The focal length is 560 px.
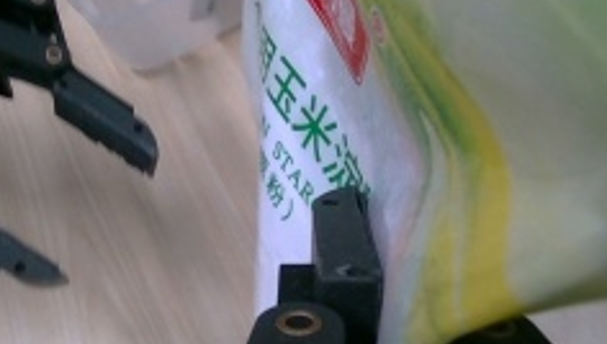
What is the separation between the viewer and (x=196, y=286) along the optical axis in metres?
0.260

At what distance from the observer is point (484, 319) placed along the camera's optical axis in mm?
66

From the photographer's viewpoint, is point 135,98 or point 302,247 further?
point 135,98

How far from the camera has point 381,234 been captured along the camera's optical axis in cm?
8.7

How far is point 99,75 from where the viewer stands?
34.5 centimetres

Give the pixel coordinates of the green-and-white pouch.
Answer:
[561,98]

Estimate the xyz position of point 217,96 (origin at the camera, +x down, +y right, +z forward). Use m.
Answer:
(-0.043, -0.049, 0.321)

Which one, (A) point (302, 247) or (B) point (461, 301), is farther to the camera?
(A) point (302, 247)

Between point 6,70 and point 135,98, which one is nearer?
point 6,70

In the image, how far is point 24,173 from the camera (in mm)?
313

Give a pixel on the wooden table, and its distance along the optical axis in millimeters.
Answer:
[135,268], 270 millimeters

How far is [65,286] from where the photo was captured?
10.65 inches

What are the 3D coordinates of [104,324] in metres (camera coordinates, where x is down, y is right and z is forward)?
(0.071, -0.092, 0.256)

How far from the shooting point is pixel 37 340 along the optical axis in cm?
25.7

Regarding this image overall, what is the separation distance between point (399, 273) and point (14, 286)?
10.11 inches

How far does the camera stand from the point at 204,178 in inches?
11.50

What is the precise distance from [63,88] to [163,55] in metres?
0.146

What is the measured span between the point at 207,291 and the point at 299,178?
15.3cm

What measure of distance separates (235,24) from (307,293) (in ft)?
0.926
